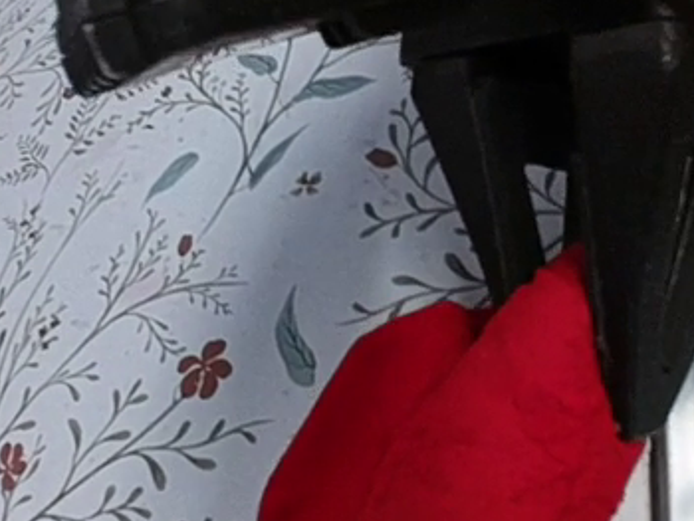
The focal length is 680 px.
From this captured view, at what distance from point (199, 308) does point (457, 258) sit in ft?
0.259

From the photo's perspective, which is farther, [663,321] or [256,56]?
[256,56]

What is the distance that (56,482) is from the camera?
182 mm

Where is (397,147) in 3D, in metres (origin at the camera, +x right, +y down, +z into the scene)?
(0.016, -0.037, 0.219)

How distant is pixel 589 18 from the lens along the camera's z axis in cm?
10.3

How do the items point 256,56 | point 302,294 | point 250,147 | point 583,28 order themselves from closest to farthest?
1. point 583,28
2. point 302,294
3. point 250,147
4. point 256,56

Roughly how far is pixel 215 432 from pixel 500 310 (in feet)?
0.294

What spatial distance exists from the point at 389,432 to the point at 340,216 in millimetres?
80

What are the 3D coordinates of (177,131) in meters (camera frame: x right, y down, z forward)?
(-0.066, -0.050, 0.255)

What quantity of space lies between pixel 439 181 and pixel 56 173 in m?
0.161

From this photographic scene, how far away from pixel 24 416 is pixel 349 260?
117 millimetres

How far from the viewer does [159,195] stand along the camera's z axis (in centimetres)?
23.7

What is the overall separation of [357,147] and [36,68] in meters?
0.204

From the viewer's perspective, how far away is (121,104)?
277 millimetres

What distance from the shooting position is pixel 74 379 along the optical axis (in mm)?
202

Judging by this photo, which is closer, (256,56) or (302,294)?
(302,294)

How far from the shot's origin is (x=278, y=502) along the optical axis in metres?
0.154

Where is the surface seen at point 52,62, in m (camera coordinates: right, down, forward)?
(-0.154, -0.102, 0.319)

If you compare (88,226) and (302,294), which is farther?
(88,226)

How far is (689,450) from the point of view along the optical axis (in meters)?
0.142

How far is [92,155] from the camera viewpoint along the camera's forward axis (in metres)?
0.262

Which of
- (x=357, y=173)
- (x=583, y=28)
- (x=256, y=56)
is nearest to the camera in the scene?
(x=583, y=28)

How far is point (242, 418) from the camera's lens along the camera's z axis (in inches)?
7.04
